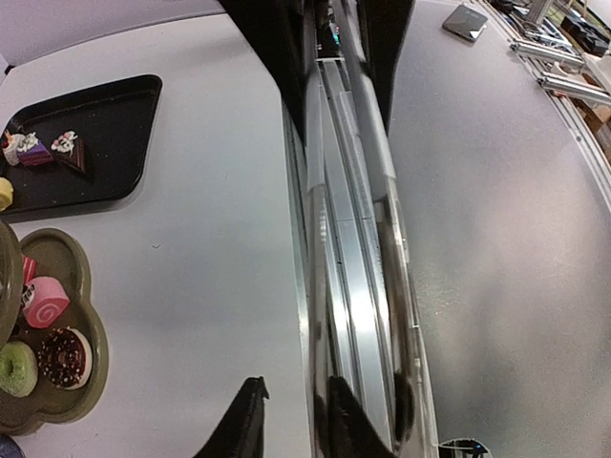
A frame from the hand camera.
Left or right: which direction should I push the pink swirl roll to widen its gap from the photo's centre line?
left

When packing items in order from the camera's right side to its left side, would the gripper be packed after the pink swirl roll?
no

